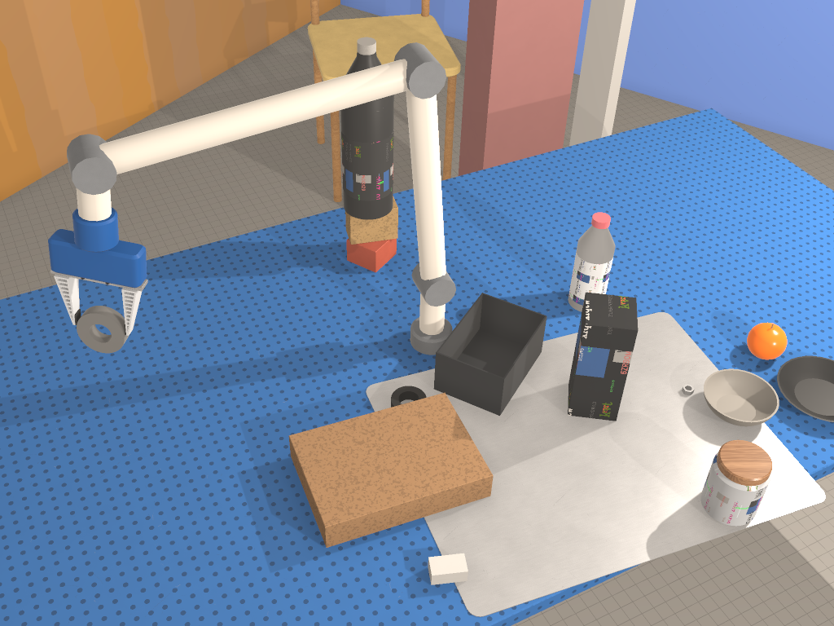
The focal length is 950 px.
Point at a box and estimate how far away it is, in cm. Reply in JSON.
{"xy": [388, 468], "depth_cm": 133.3}
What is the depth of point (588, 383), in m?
1.430
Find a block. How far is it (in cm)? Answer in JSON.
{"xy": [447, 569], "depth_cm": 124.1}
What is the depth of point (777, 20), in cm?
340.0
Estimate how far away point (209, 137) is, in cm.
119.3
